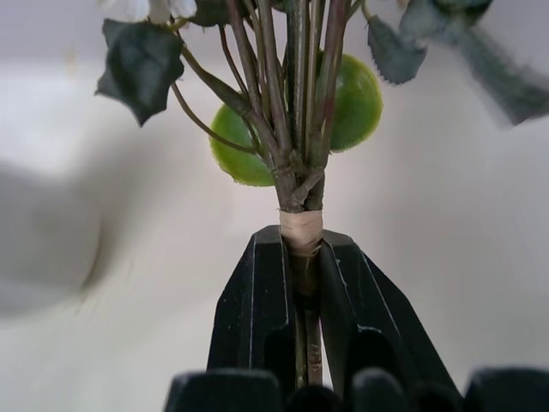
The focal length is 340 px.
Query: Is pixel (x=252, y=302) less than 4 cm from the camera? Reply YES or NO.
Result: NO
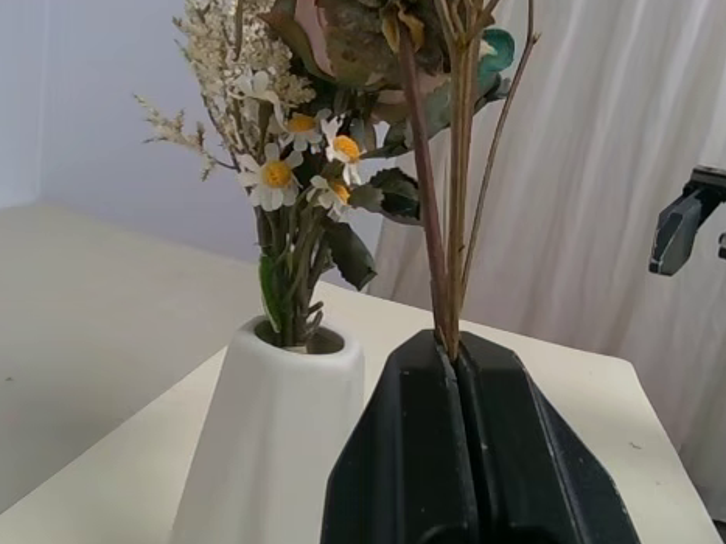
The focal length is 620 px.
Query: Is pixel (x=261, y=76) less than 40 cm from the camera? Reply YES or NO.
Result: YES
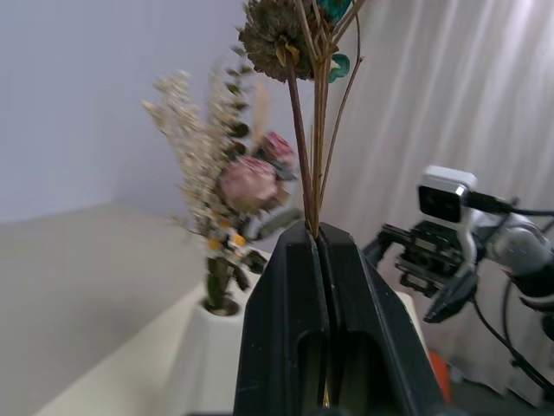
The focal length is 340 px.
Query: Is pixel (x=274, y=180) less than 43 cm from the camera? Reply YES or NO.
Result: YES
